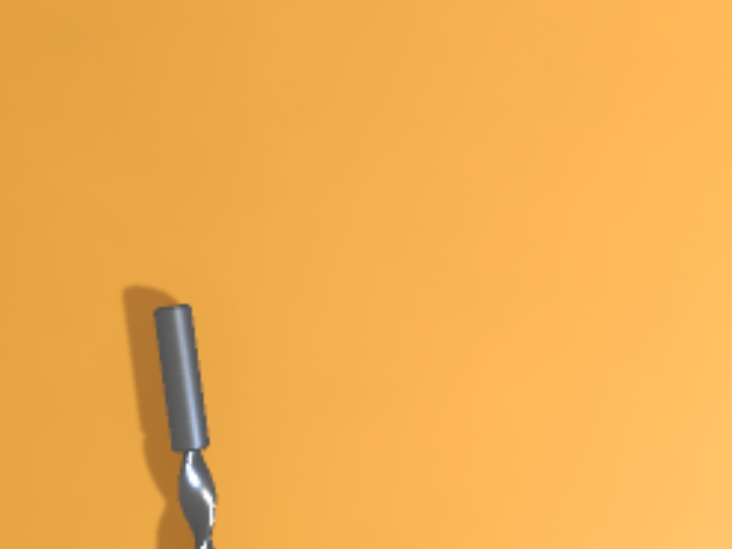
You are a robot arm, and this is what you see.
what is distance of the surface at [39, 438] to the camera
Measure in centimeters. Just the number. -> 44.8
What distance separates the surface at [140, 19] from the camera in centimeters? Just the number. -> 45.6
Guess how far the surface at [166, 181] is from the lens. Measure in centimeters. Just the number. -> 45.5
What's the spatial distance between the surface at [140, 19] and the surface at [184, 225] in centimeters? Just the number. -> 7.0
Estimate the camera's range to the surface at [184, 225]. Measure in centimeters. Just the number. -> 45.6
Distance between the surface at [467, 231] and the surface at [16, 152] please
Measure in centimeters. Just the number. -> 15.4
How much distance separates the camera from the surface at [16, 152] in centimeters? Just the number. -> 45.0
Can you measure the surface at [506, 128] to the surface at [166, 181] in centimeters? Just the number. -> 11.5
